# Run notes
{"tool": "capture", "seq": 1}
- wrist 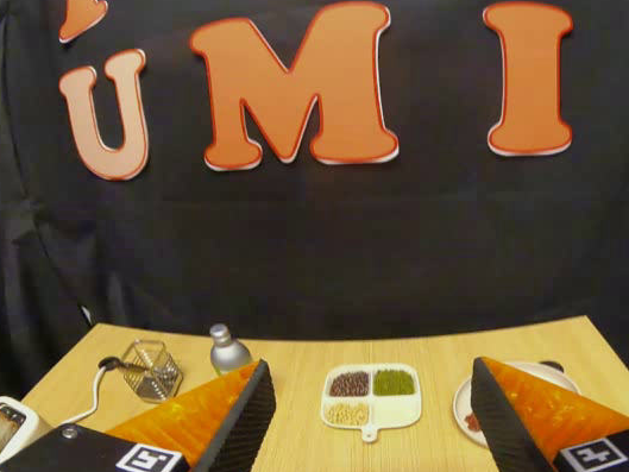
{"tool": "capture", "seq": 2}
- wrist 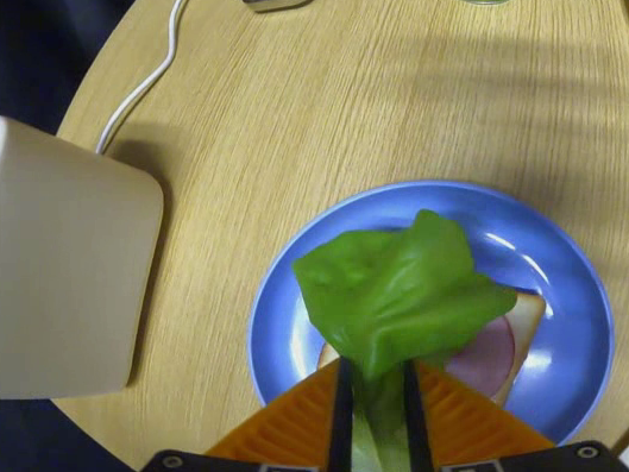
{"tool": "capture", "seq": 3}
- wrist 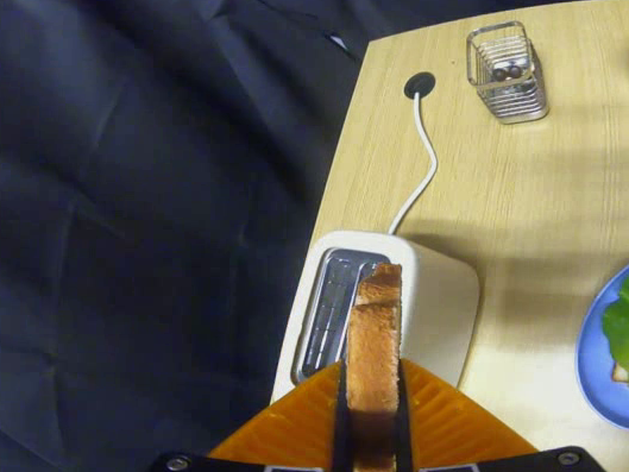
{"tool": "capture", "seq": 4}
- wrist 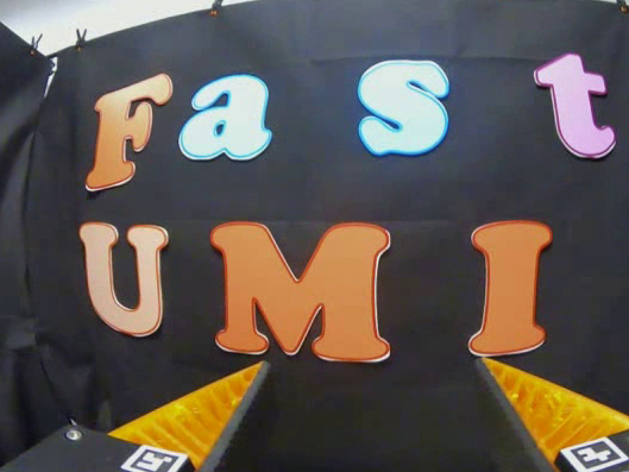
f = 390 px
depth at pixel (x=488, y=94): 71.8 centimeters
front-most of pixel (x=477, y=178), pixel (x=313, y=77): pixel (x=477, y=178)
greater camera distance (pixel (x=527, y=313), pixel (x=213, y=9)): pixel (x=213, y=9)
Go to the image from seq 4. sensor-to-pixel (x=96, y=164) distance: 96.1 centimeters
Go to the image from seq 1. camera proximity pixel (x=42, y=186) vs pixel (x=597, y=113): pixel (x=597, y=113)
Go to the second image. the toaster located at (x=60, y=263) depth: 22.6 centimeters
